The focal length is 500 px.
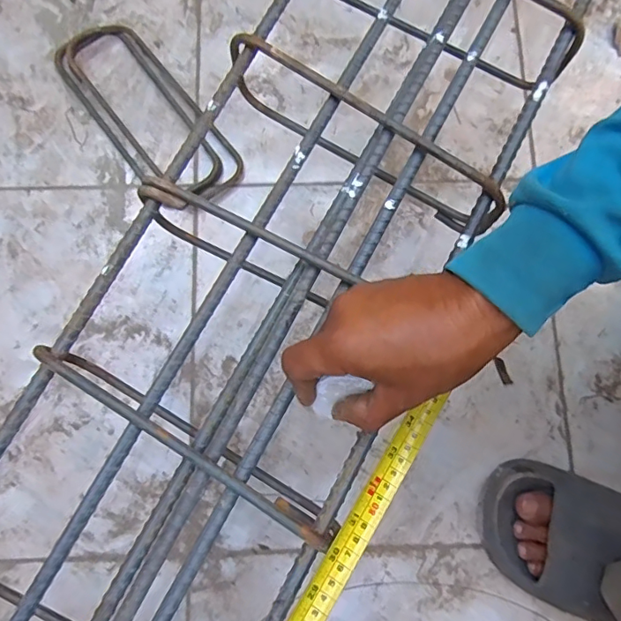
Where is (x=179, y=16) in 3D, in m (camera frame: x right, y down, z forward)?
(-0.166, -0.373, 0.637)

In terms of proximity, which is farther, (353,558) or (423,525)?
(423,525)

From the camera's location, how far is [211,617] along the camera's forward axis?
50.0 centimetres

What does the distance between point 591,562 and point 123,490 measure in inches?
18.12

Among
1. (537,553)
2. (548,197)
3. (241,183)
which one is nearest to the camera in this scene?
(548,197)

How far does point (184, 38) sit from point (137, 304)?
0.345 metres

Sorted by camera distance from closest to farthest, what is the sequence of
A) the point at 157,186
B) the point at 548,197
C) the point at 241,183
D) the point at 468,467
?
the point at 548,197
the point at 157,186
the point at 468,467
the point at 241,183

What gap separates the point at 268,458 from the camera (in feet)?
1.742

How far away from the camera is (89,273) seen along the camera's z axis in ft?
1.861

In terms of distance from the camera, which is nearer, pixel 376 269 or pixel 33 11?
pixel 376 269

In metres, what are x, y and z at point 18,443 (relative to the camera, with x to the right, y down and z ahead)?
(-0.307, 0.140, 0.529)

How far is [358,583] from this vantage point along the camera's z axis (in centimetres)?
50.7

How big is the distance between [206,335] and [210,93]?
298 mm

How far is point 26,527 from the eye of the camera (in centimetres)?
51.5

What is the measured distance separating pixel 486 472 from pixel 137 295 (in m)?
0.424

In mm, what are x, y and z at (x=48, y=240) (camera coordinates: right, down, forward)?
(-299, -80, 576)

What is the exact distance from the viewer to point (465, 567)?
51.3 cm

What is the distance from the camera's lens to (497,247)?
0.271 metres

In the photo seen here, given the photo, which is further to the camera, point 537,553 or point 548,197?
point 537,553

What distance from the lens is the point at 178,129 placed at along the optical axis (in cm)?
60.7

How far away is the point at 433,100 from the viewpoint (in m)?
0.618

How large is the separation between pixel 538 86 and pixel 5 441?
18.61 inches

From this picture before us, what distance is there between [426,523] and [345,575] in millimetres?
222
